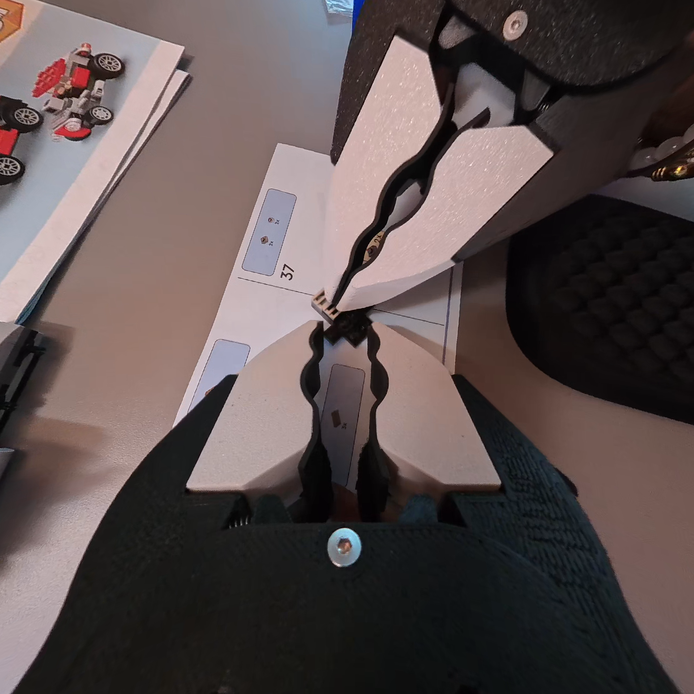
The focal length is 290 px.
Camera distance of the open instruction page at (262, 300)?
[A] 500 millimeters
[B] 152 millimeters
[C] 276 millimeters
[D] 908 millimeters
B
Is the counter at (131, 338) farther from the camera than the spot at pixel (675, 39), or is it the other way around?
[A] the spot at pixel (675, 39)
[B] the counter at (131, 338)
B
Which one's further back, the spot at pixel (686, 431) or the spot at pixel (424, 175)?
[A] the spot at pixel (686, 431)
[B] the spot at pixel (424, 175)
A
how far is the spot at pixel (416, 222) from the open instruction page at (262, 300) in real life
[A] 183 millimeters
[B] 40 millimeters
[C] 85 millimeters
C
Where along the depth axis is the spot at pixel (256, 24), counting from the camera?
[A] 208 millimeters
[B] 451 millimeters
A
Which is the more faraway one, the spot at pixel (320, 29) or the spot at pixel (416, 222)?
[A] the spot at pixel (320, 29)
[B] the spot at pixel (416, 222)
A
